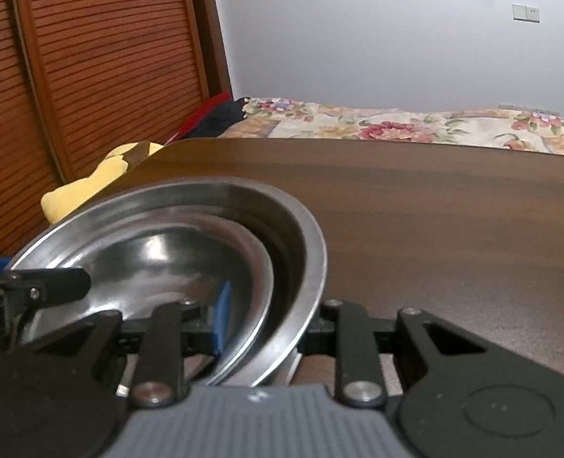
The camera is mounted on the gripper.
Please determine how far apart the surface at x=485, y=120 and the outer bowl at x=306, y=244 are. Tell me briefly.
Around 131.2 cm.

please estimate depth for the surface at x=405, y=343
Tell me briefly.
Maybe 8.5 cm.

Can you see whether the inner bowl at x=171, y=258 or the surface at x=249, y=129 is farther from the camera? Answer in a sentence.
The surface at x=249, y=129 is the more distant one.

